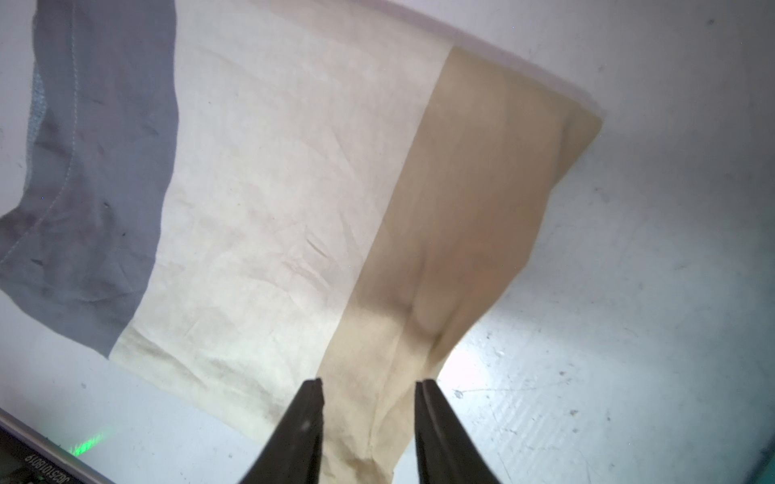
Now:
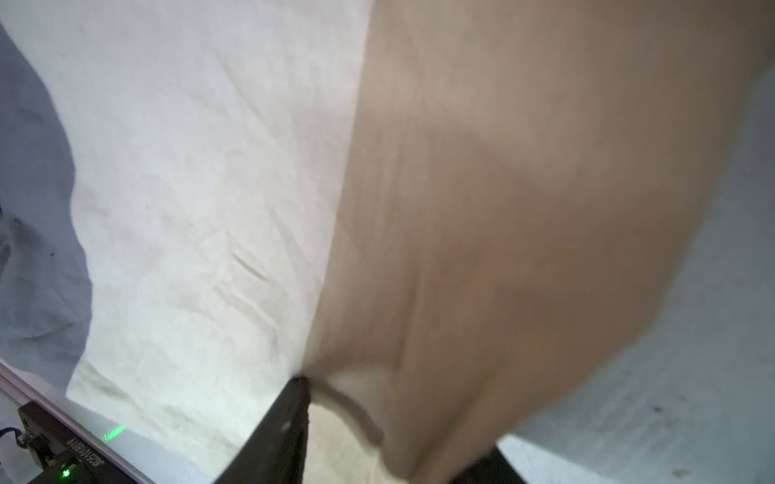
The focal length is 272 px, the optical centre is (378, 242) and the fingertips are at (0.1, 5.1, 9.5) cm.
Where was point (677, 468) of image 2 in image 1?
[571, 409]
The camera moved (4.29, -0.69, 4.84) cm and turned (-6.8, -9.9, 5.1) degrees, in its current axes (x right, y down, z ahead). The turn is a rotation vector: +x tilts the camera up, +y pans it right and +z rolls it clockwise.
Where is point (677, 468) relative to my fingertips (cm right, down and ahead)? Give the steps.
In image 1: (571, 409)
Lens distortion: small
Without the rotation = (571, 409) rotated by (6.8, 9.9, -5.1) degrees = (651, 368)
Disparity in y = 368 - 468 = -100 px
Pixels from centre = 368 - 242 = 126 px
Depth = (focal length · move down - pixels from centre · move ahead) / disparity = (272 · (-0.69) - 126 · 4.84) / (-100) = (-187.68 - 609.84) / (-100) = -797.52 / (-100) = 8.0 cm
Right of the camera ≈ 8.8 cm
Down from the camera ≈ 6.2 cm
From the fingertips = (right, down, depth) - fingertips = (8.8, 6.2, 8.0) - (0.1, 5.1, 9.5) = (8.7, 1.1, -1.5) cm
Between the fingers? no
